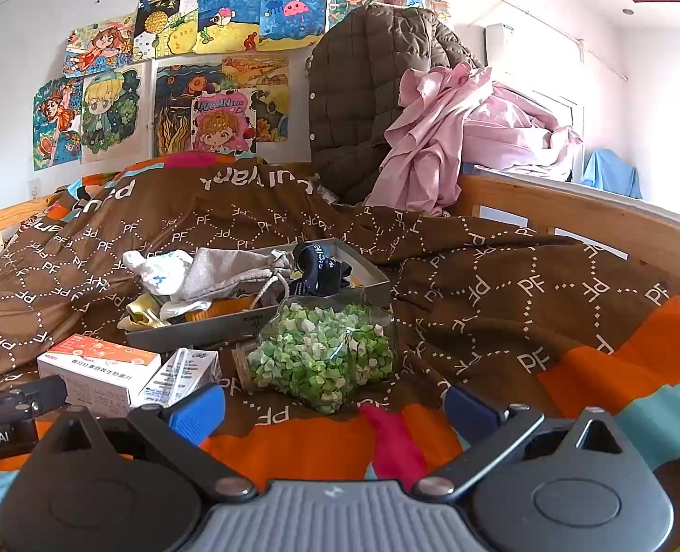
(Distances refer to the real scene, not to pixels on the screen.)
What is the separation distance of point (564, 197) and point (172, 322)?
1.894 feet

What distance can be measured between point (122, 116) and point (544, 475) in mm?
1503

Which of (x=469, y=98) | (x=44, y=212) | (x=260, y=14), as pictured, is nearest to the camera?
(x=469, y=98)

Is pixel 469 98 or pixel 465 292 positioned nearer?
pixel 465 292

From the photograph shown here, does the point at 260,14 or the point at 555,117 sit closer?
the point at 555,117

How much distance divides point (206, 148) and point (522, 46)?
1721 mm

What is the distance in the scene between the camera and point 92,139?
1.04 m

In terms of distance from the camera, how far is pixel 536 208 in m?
0.49

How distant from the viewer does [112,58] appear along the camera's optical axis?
0.95 metres

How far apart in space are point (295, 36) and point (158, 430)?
1.49m

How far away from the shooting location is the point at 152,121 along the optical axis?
1.11 metres

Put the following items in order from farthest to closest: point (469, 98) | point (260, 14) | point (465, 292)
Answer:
1. point (260, 14)
2. point (469, 98)
3. point (465, 292)

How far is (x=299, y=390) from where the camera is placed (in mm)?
321

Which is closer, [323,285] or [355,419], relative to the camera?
[355,419]

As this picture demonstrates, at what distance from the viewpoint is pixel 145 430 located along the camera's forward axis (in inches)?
2.72

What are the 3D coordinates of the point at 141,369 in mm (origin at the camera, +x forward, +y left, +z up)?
(301, 202, -91)

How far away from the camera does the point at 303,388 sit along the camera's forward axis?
317 millimetres

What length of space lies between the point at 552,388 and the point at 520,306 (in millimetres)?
105

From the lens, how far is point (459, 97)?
67.6 centimetres

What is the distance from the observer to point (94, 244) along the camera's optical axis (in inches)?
24.37

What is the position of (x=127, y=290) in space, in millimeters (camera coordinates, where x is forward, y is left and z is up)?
(555, 395, -21)

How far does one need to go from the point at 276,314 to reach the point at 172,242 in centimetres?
43.6

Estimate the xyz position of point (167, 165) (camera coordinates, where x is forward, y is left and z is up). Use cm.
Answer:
(85.6, 48.4, 32.2)
